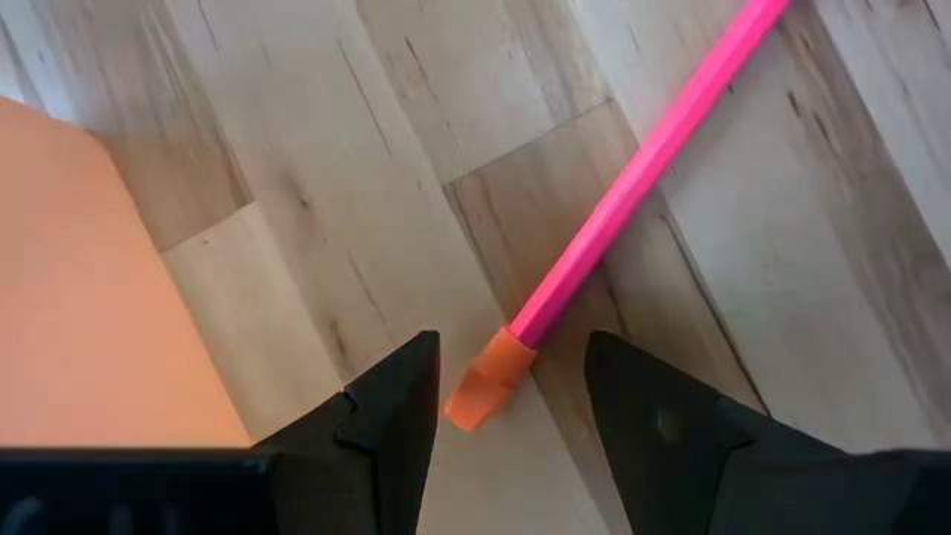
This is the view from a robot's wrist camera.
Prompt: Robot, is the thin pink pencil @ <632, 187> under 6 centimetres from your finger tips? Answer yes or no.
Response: Yes

